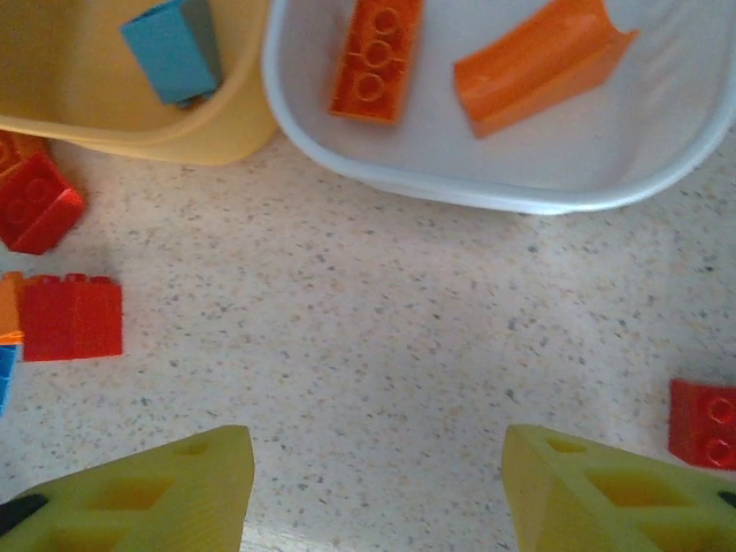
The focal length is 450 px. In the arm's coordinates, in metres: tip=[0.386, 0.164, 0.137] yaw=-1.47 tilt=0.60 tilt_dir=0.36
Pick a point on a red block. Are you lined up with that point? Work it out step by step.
Red block: pixel (702, 408)
Where the gripper would land if it went straight down: (421, 384)
Error right in the image ≈ 0.111 m
Error up in the image ≈ -0.007 m
Image right, in the arm's axes = (cos(yaw), sin(yaw)) = (cos(-1.47), sin(-1.47)) = (0.101, -0.995)
Image up, in the arm's axes = (-sin(yaw), cos(yaw)) = (0.995, 0.101)
Move = error right × image right + error up × image up = 0.111 × (0.101, -0.995) + (-0.007) × (0.995, 0.101) = (0.004, -0.111) m
Target = tip + move = (0.386, 0.164) + (0.004, -0.111) = (0.390, 0.053) m
Distance to move = √(0.004² + (-0.111)²) = 0.111 m
Lined up (within 0.02 m)? 0.111 ≥ 0.02, so no
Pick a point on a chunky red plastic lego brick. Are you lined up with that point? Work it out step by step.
Chunky red plastic lego brick: pixel (70, 315)
Where the gripper would land if it went straight down: (421, 384)
Error right in the image ≈ -0.165 m
Error up in the image ≈ 0.034 m
Image right, in the arm's axes = (cos(yaw), sin(yaw)) = (cos(-1.47), sin(-1.47)) = (0.101, -0.995)
Image up, in the arm's axes = (-sin(yaw), cos(yaw)) = (0.995, 0.101)
Move = error right × image right + error up × image up = -0.165 × (0.101, -0.995) + 0.034 × (0.995, 0.101) = (0.017, 0.168) m
Target = tip + move = (0.386, 0.164) + (0.017, 0.168) = (0.403, 0.332) m
Distance to move = √(0.017² + 0.168²) = 0.169 m
Lined up (within 0.02 m)? 0.169 ≥ 0.02, so no
